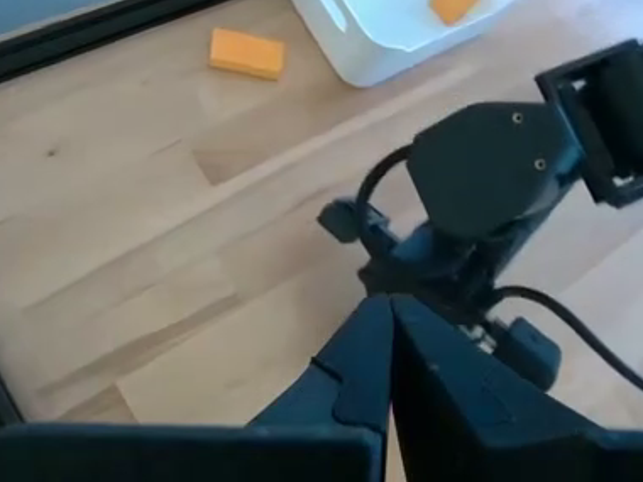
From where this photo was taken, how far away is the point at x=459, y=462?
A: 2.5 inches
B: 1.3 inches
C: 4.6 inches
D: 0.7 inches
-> A
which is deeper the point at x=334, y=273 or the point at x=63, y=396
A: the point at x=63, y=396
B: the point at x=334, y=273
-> B
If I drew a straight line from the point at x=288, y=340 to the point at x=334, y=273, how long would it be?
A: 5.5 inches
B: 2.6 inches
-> B
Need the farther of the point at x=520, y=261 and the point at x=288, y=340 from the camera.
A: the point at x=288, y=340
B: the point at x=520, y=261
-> B
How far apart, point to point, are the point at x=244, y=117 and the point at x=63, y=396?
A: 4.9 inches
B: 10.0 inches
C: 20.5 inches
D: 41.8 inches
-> B
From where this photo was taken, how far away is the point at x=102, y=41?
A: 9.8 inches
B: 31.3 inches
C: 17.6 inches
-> C
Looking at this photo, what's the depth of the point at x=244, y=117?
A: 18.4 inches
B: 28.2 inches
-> A
